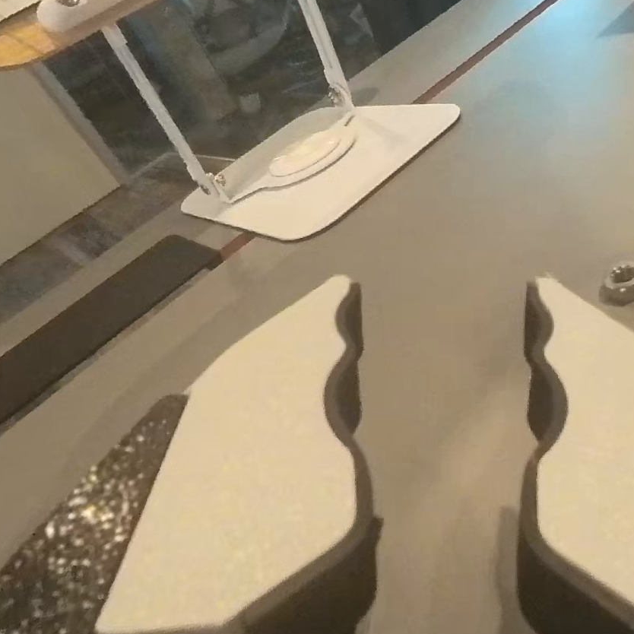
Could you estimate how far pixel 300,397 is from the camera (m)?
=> 0.095 m
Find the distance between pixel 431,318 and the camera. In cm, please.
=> 27.3 cm
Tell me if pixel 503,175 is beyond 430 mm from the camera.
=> No
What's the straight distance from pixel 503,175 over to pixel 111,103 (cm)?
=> 386.2 cm
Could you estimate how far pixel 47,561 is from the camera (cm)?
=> 7.6 cm
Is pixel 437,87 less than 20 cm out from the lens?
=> No
